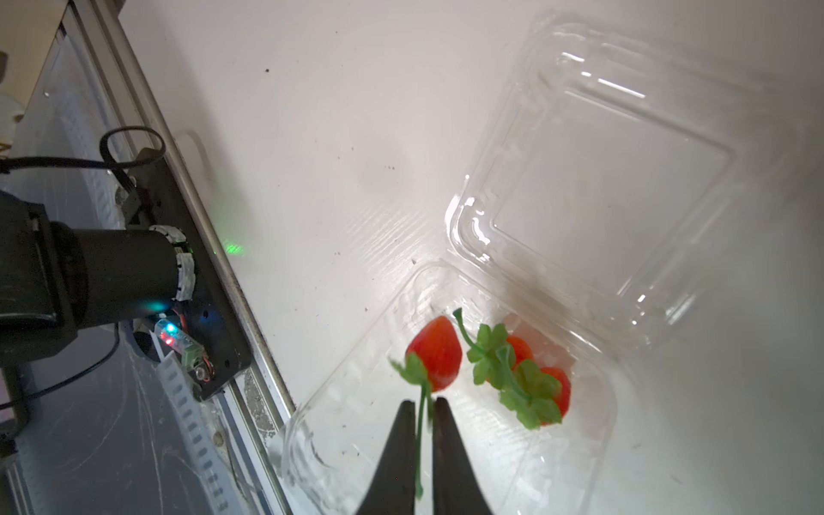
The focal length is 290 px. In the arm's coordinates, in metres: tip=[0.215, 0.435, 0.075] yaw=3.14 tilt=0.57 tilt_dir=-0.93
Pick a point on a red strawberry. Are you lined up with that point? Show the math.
Red strawberry: pixel (437, 352)
Where the gripper would land: (457, 354)
Gap right in the image ≈ 0.002 m
Gap up in the image ≈ 0.016 m
Image right, in the arm's axes = (cos(yaw), sin(yaw)) = (cos(3.14), sin(3.14)) = (-1.000, 0.002)
Image up, in the arm's axes = (-sin(yaw), cos(yaw)) = (-0.002, -1.000)
Move = gap right * image right + gap up * image up = 0.002 * (-1.000, 0.002) + 0.016 * (-0.002, -1.000) = (-0.002, -0.016) m
New position = tip + move = (0.215, 0.435) + (-0.002, -0.016) = (0.213, 0.419) m
Length of the move = sqrt((-0.002)^2 + (-0.016)^2) = 0.016 m
Lined up (within 0.02 m)? 0.016 < 0.02, so yes
